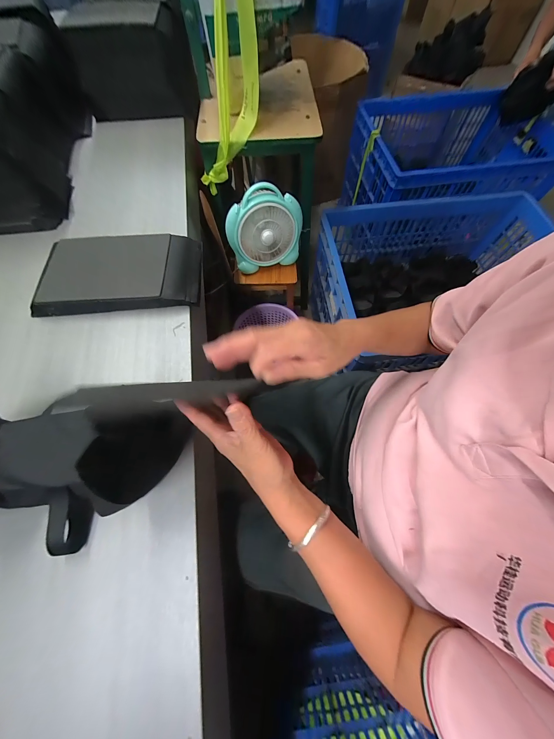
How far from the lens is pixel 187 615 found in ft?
0.923

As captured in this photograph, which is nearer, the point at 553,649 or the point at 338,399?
the point at 553,649

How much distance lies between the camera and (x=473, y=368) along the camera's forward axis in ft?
0.767

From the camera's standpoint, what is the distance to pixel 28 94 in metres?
0.569

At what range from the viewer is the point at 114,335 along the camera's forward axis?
43.0 centimetres

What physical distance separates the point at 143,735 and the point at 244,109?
3.630 ft

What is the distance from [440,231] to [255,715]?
1.517m

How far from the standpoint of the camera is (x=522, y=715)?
5.66 inches

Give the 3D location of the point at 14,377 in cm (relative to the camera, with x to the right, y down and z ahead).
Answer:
(-39.5, 1.3, 37.0)

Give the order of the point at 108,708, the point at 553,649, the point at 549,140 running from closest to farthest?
the point at 553,649, the point at 108,708, the point at 549,140

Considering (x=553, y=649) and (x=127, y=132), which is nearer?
(x=553, y=649)

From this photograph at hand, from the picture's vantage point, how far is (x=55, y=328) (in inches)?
17.01

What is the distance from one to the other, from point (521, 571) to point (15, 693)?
1.633ft

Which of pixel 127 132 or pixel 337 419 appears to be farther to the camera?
pixel 127 132

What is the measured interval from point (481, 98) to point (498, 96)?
0.260 feet

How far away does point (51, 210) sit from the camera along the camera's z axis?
523mm

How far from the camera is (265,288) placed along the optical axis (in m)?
0.890

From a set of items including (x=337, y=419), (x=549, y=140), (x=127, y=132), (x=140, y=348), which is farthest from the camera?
(x=549, y=140)

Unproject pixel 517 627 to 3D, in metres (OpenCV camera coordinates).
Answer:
(0.142, 0.152, 0.145)

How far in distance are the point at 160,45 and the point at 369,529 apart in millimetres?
1079

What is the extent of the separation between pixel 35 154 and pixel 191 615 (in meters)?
0.847

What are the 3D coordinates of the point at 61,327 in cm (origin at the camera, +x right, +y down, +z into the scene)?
(-38.2, -7.5, 43.5)

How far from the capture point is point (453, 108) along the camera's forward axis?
122.9 centimetres
